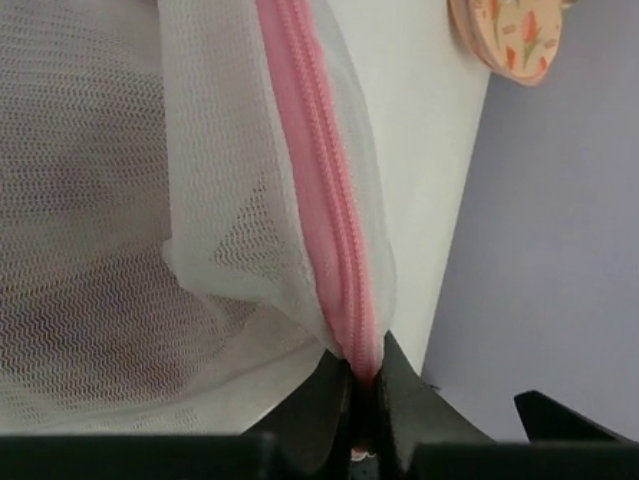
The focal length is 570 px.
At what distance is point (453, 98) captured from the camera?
1.724 ft

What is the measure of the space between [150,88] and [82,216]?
3.9 cm

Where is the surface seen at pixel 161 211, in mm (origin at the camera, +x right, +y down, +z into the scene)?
(-44, -8, 164)

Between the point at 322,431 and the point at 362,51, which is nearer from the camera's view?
the point at 322,431

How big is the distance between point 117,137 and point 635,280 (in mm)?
619

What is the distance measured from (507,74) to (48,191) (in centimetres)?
45.0

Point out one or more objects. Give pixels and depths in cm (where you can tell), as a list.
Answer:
- pink zipper (323, 188): 11.8 cm
- mesh (73, 217)

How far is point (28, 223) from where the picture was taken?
15.4cm

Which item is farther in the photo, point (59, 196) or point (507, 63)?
point (507, 63)

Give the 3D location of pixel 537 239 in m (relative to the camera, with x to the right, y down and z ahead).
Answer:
(0.266, -0.001, 0.665)

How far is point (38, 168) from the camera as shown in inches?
6.05

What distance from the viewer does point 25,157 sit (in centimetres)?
15.2

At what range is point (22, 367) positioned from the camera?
0.16 m

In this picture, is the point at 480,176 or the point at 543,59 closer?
the point at 543,59

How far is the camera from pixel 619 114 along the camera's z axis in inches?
24.82

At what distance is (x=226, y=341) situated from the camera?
0.547 ft

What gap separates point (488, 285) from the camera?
69.0 centimetres

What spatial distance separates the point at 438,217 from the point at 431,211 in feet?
0.10
